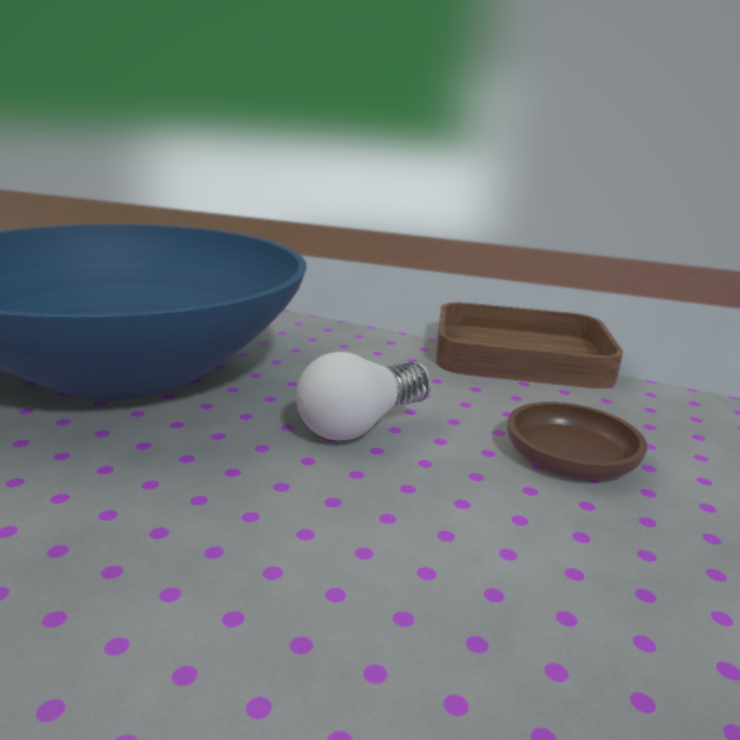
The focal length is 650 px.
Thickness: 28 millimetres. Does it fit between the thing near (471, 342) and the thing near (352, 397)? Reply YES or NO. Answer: YES
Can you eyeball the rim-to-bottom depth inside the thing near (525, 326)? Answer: about 14 millimetres
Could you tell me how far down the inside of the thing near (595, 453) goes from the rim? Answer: about 8 millimetres
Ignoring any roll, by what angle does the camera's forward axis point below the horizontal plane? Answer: about 22°
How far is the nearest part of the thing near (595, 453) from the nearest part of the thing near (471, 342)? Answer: about 45 millimetres
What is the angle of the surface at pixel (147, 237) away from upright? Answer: about 23°
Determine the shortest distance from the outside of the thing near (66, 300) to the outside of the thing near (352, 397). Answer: about 28 millimetres
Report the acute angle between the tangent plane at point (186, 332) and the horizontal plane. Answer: about 60°
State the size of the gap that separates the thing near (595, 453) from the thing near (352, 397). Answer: about 32 millimetres
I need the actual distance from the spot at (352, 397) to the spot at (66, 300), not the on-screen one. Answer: about 183 millimetres
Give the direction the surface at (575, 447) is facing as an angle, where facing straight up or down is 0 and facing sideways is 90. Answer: about 0°
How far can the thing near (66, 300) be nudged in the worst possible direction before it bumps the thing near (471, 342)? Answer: about 76 millimetres
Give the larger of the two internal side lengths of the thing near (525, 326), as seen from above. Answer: about 86 millimetres
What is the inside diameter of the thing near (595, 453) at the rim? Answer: about 47 millimetres
